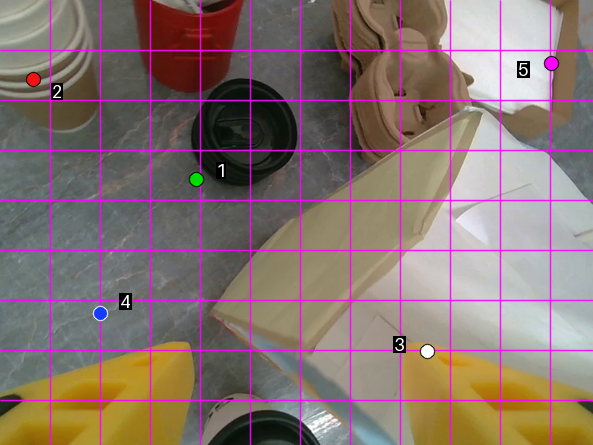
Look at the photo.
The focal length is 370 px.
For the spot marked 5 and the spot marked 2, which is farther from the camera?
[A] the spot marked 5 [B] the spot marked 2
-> [A] the spot marked 5
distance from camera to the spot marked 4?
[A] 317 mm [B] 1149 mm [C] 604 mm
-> [A] 317 mm
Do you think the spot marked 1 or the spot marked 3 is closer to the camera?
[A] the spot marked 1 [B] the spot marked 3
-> [B] the spot marked 3
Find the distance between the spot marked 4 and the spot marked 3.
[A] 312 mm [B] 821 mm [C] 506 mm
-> [A] 312 mm
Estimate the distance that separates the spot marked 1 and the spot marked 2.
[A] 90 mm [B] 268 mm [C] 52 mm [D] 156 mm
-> [D] 156 mm
